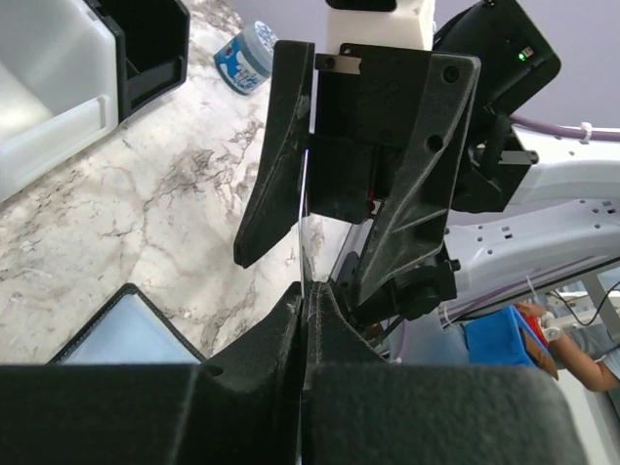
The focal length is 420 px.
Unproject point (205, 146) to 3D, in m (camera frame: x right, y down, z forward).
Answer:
(-0.110, -0.091, 0.453)

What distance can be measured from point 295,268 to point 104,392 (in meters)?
0.460

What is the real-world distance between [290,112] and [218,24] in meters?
0.461

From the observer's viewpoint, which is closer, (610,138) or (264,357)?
(264,357)

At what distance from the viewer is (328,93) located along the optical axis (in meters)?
0.239

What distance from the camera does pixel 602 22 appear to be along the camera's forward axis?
0.568 m

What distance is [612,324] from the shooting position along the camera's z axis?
74.1 centimetres

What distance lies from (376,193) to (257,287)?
8.21 inches

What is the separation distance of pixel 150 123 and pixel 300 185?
22.4 centimetres

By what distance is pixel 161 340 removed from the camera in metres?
0.291

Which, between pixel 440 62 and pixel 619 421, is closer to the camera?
pixel 440 62

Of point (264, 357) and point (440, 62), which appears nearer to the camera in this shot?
point (264, 357)

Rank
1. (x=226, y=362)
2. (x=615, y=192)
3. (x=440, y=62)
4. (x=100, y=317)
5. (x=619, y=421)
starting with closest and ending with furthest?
1. (x=226, y=362)
2. (x=440, y=62)
3. (x=100, y=317)
4. (x=615, y=192)
5. (x=619, y=421)

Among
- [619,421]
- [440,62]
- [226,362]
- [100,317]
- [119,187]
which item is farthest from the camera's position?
[619,421]

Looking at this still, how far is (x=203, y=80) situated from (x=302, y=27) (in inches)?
10.43

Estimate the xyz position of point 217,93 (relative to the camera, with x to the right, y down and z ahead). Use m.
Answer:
(-0.112, -0.169, 0.519)

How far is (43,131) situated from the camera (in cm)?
25.0

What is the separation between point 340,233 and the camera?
0.632 metres

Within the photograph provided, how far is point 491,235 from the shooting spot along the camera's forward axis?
1.483ft

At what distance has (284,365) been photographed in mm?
78

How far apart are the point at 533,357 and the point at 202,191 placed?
2.431 feet

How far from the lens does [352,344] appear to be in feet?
0.287

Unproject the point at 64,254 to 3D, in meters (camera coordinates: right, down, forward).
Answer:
(-0.157, 0.014, 0.277)
